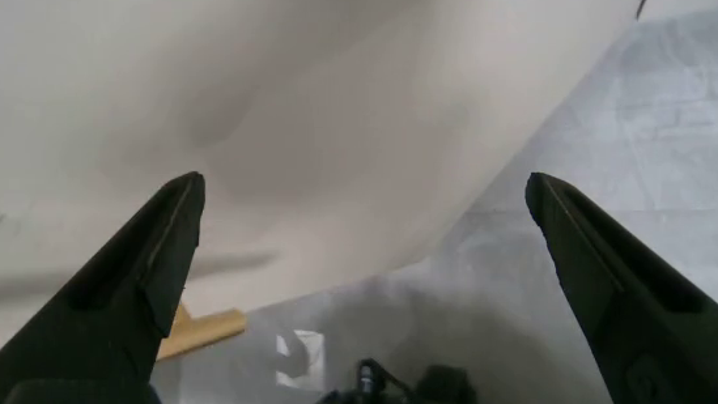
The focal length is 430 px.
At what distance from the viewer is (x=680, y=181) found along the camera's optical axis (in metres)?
0.604

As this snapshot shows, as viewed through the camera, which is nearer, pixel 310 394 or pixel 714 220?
pixel 714 220

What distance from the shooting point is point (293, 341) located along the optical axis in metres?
0.857

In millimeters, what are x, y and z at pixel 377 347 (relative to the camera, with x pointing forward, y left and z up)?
(777, -34, -262)

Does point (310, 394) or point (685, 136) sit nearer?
point (685, 136)

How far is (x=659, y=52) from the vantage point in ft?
2.054

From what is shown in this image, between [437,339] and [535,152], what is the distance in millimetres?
346

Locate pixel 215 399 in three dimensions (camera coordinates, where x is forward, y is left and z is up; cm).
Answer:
(92.4, 31.3, -43.2)

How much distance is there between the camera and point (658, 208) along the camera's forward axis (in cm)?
61.2

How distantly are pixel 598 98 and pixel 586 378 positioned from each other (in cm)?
41.3

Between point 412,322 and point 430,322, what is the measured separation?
3.3 cm

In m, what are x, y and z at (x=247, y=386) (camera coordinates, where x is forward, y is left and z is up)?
(0.892, 0.232, -0.388)

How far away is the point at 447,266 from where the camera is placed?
73.3 centimetres

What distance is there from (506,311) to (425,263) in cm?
14.9

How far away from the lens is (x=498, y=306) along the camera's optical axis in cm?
69.3

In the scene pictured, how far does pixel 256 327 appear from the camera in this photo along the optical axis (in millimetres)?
899

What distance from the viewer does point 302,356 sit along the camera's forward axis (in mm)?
845

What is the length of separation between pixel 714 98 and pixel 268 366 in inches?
34.18

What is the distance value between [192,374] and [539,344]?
736 mm

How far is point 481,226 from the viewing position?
0.714 meters

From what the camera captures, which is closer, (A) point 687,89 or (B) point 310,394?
(A) point 687,89
